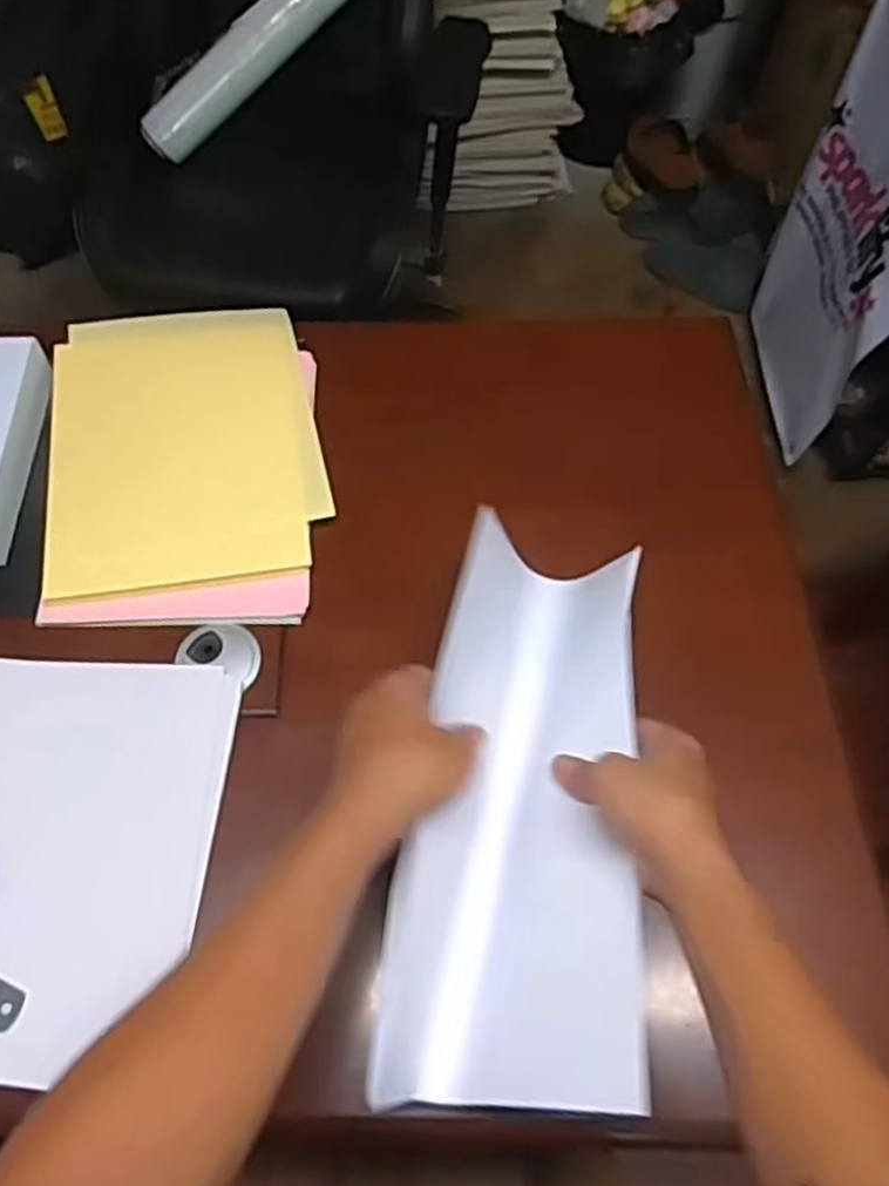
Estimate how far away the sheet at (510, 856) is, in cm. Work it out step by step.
Endpoints: (495, 513), (492, 1109)
True span ≈ 37.8 cm
Span in the image = sqrt((495 - 492)^2 + (1109 - 513)^2) = 596 px
Focal length ≈ 870 px
Distance = focal length * true span / span in the image = 870 * 37.8 / 596 = 55.2 cm
